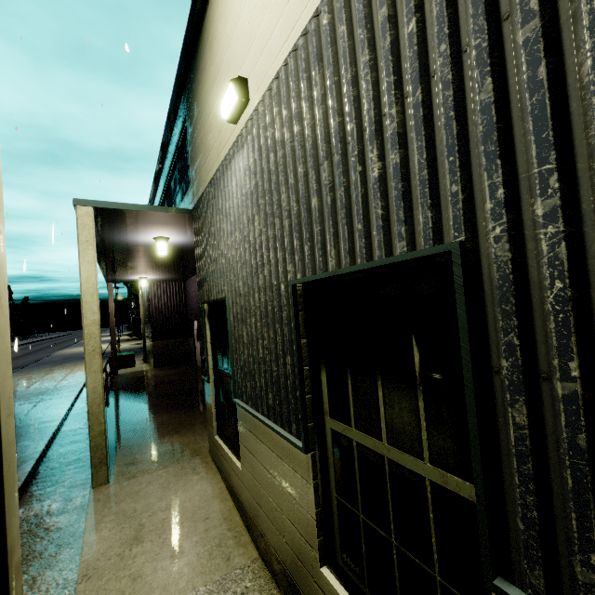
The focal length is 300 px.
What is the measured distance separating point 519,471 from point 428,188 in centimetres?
132

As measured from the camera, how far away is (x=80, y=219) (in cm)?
523

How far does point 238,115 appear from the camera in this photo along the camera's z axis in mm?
3582

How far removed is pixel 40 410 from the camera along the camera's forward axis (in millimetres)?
10766

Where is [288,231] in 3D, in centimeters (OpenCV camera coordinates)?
(-8, -61, 276)

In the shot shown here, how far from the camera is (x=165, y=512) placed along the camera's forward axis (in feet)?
15.0

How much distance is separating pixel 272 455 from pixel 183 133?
692 cm

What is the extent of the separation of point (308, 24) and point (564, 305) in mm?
2639

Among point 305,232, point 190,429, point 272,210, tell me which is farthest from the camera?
point 190,429

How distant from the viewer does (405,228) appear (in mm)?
1637

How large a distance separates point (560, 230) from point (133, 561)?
5.45 m

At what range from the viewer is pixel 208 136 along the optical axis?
4.84 m

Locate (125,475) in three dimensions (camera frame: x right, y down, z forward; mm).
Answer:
(-3119, 3238, 5410)

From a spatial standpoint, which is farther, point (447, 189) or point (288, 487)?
point (288, 487)

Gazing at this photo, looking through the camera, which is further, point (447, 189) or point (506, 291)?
point (447, 189)

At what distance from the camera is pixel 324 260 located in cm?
229

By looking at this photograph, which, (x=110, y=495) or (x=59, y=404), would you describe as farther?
(x=59, y=404)

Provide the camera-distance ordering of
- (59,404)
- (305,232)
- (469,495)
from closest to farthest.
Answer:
1. (469,495)
2. (305,232)
3. (59,404)

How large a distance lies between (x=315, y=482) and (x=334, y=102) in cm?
307

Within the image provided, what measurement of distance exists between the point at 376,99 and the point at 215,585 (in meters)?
5.09

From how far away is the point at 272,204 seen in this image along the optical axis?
3002 mm

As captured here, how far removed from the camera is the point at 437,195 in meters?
1.47

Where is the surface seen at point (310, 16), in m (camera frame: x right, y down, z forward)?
(0.10, -2.16, 2.29)
